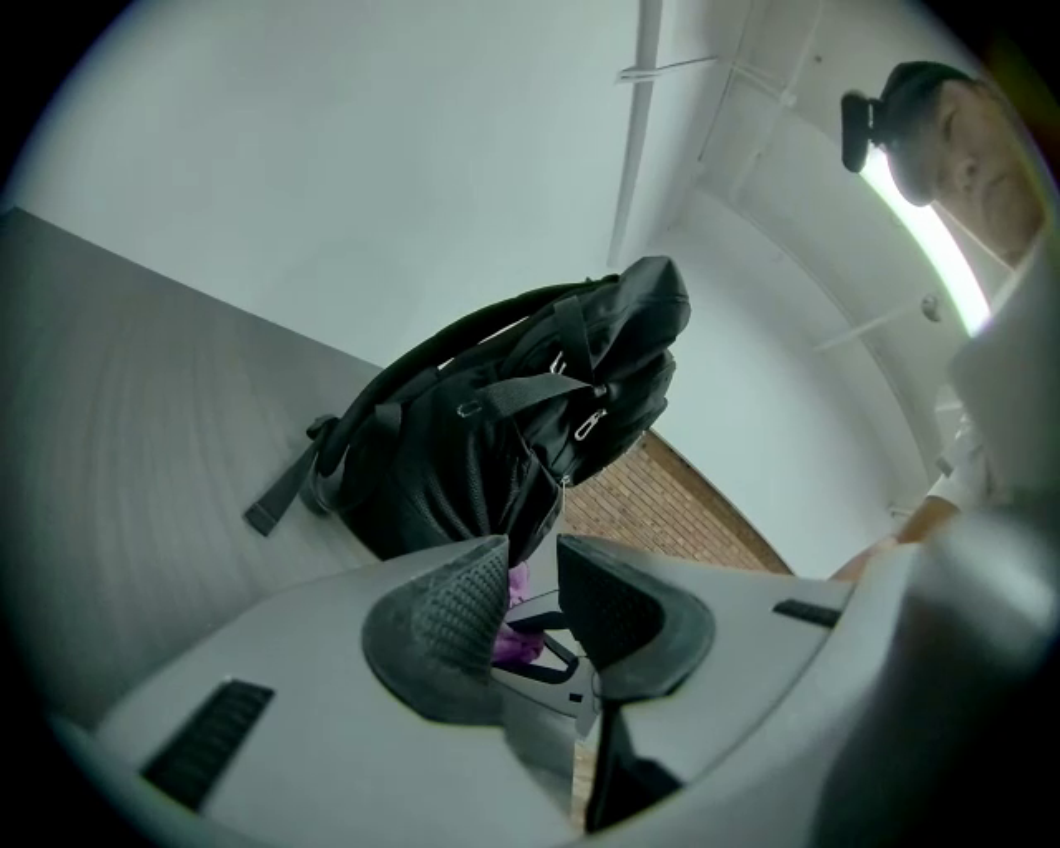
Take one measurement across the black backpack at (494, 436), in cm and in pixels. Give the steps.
Actual span ~ 24.8 cm
Edges: (424, 343), (555, 518)
Apparent span = sqrt((555 - 424)**2 + (518 - 343)**2) = 219 px
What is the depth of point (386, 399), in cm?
23.9
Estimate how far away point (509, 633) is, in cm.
18.0
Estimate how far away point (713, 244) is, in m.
1.653
